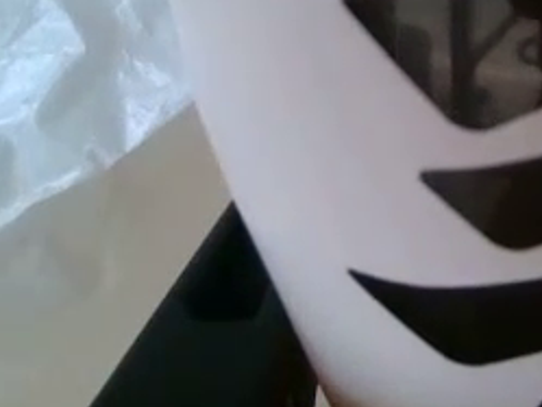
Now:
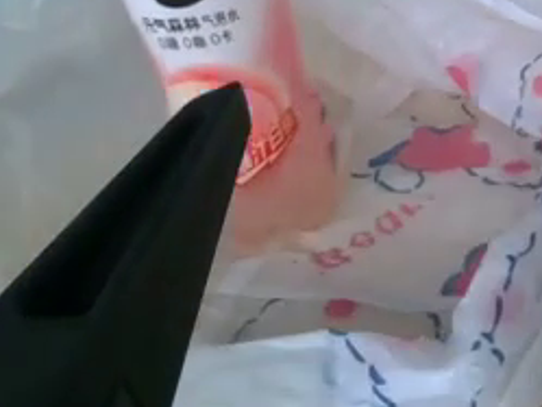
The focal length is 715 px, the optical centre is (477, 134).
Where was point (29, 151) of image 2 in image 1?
out of view
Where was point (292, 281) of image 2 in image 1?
out of view
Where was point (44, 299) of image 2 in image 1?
on the gripper
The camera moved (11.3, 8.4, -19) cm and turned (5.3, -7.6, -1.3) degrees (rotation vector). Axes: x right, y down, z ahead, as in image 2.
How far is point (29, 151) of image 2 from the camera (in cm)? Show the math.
In image 1: out of view, so can't triangulate
Estimated depth ≈ 30.7 cm
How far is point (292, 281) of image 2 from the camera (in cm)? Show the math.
In image 1: out of view, so can't triangulate
Estimated depth ≈ 30.3 cm
